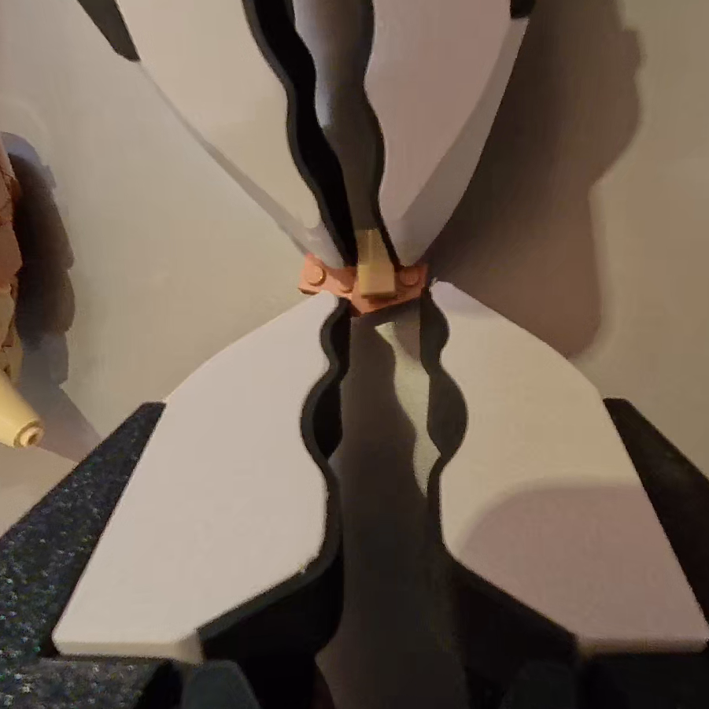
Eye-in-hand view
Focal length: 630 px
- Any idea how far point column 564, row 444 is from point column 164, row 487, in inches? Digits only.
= 2.1
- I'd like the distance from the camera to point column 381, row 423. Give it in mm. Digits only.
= 149
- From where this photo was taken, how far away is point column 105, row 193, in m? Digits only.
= 0.175
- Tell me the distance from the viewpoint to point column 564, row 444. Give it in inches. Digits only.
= 3.4
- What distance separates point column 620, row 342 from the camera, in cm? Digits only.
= 13.9
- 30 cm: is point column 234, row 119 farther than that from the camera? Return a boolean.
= false
